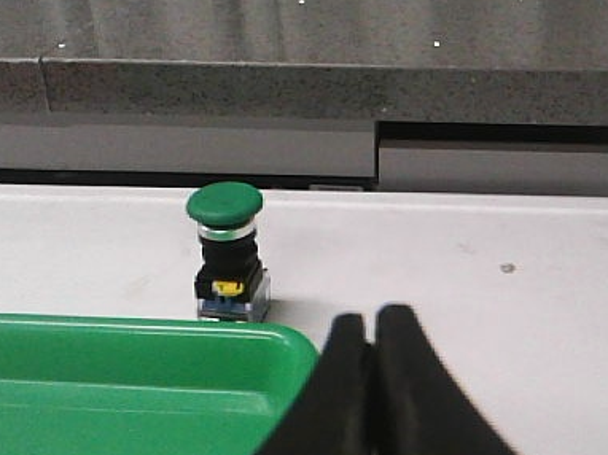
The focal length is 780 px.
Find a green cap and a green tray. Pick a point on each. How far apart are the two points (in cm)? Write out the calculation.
Green cap: pixel (228, 204), depth ~ 38.9 cm
Green tray: pixel (23, 435), depth ~ 35.4 cm
Gap in the image plane ~ 13.2 cm
Depth gap = 38.9 - 35.4 = 3.5 cm
Distance = sqrt(gap in the image plane**2 + depth gap**2) = sqrt(13.2**2 + 3.5**2) = 13.7 cm
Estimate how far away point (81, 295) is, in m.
0.45
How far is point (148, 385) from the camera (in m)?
0.38
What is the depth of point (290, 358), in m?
0.37
